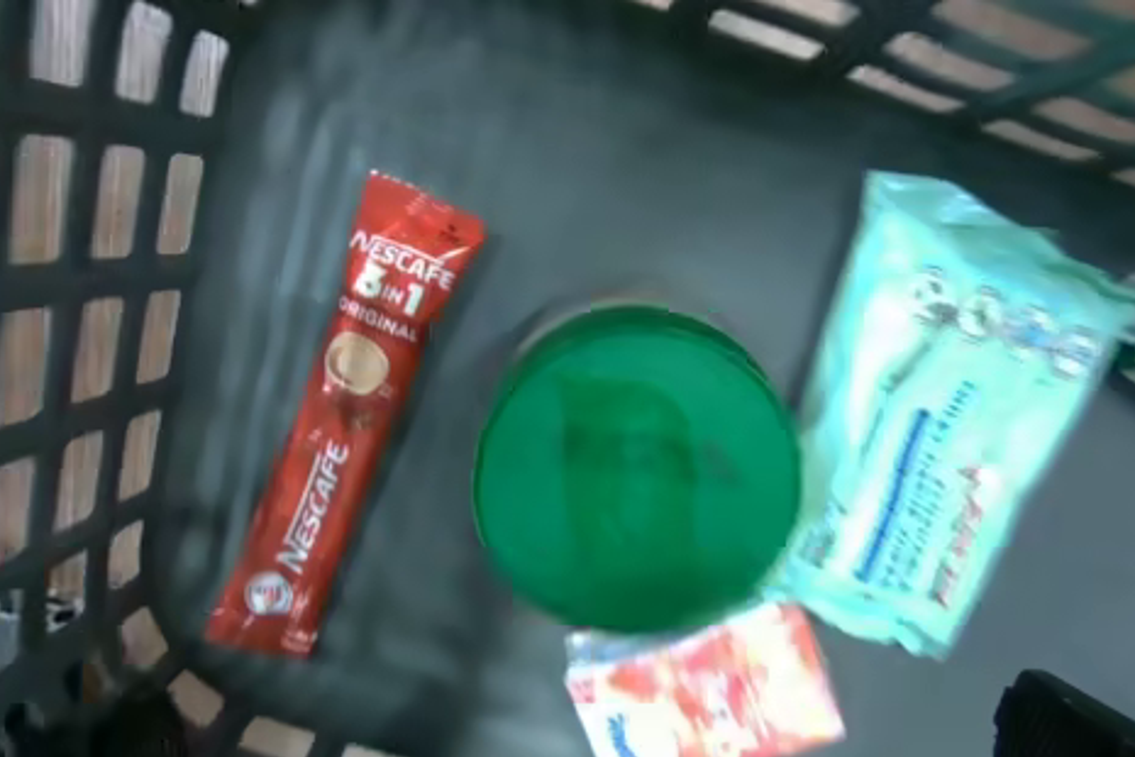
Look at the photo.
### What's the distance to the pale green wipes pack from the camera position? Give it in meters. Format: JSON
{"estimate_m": 0.228}

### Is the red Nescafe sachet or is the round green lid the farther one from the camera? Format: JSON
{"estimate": "red Nescafe sachet"}

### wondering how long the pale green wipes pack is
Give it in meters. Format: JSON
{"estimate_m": 0.125}

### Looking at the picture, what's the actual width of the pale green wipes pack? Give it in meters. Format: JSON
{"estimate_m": 0.076}

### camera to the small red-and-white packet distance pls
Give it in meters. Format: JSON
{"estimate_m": 0.252}

